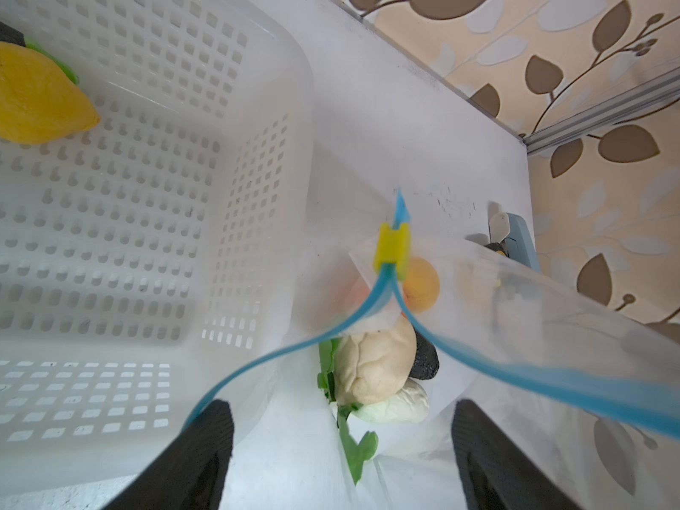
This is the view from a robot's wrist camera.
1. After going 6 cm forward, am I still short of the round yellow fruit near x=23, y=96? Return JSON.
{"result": true}
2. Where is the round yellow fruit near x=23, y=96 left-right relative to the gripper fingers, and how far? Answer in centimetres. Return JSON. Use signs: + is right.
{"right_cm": -19.1}
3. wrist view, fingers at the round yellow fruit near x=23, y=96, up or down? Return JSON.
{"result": "up"}
